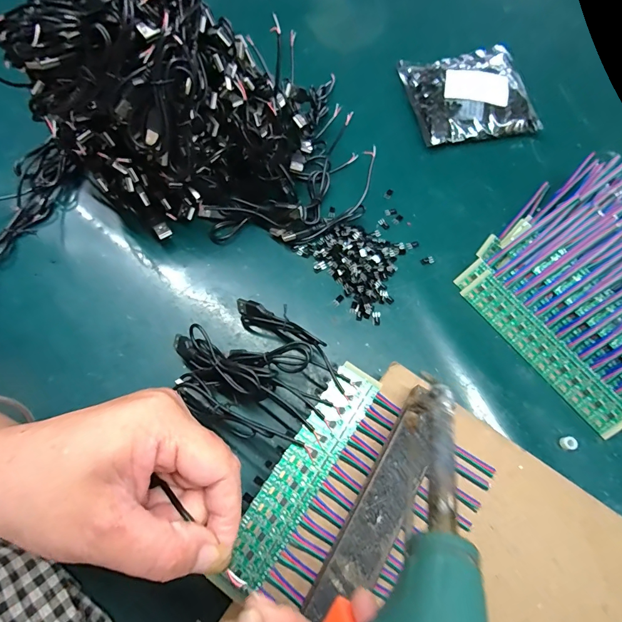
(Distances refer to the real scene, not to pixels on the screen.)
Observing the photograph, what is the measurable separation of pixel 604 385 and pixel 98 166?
468 millimetres

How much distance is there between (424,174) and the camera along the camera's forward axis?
0.408 meters

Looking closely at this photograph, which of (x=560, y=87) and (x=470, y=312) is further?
(x=560, y=87)

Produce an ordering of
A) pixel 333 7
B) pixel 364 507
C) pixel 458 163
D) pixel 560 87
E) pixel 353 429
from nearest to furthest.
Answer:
pixel 364 507 → pixel 353 429 → pixel 458 163 → pixel 560 87 → pixel 333 7

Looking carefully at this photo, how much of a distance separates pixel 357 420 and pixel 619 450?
0.221 m

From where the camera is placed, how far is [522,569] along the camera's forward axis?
0.788 ft

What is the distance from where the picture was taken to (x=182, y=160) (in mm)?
314

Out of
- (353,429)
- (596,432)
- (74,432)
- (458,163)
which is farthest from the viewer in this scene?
(458,163)

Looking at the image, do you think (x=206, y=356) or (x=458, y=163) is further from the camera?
(x=458, y=163)

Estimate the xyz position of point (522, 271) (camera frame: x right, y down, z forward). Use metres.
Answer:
(0.190, -0.035, 0.335)

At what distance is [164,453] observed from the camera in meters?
0.162

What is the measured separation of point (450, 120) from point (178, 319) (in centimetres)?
36.0

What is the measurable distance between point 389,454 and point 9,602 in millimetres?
221

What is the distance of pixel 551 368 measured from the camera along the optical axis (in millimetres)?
321

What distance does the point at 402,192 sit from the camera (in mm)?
396

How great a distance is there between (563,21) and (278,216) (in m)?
0.481

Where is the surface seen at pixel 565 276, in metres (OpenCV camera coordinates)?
(0.220, -0.030, 0.321)

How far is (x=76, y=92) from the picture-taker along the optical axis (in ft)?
0.890

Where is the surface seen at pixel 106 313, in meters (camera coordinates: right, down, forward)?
(-0.183, 0.002, 0.331)

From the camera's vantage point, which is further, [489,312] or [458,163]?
[458,163]

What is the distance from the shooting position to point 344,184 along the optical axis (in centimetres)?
39.9

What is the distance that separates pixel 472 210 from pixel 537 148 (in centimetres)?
11.6

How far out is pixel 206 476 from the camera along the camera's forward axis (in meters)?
0.167
